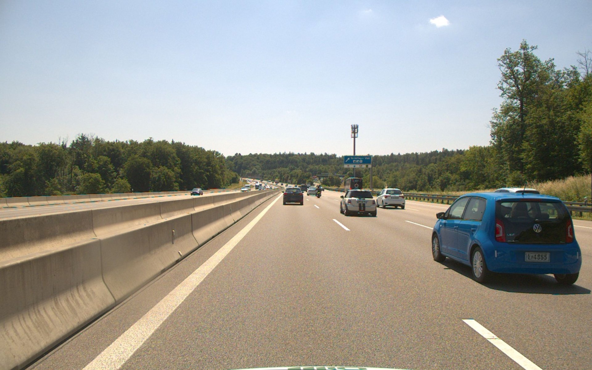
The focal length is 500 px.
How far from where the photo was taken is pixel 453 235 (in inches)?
376

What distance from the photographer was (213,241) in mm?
13863

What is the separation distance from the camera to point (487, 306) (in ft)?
21.3

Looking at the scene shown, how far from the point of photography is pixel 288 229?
17.8m

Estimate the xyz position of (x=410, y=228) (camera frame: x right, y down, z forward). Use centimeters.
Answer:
(425, 169, 1923)

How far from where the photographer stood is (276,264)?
1003cm

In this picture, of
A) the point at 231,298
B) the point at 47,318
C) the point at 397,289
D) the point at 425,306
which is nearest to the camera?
the point at 47,318

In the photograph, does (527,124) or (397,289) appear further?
(527,124)

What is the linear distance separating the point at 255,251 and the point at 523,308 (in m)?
6.77

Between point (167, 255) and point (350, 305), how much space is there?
4.05 meters

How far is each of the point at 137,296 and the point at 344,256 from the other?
527 centimetres

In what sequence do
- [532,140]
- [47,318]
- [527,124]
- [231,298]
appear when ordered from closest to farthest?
[47,318], [231,298], [532,140], [527,124]

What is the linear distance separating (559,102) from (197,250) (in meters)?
66.6

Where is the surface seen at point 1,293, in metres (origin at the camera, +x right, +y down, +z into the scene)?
(-2.52, 0.90, 4.19)

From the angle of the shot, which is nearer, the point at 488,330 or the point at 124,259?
the point at 488,330

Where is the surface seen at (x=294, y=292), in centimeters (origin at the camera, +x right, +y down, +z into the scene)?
(-9, 154, 726)

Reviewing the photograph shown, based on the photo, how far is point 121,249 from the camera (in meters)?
6.94

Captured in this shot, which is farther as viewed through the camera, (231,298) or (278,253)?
(278,253)

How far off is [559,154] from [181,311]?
69.8 metres

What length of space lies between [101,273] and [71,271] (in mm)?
779

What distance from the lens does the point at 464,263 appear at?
30.5 ft

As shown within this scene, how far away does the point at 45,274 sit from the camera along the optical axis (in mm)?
4767

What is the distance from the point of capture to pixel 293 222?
846 inches
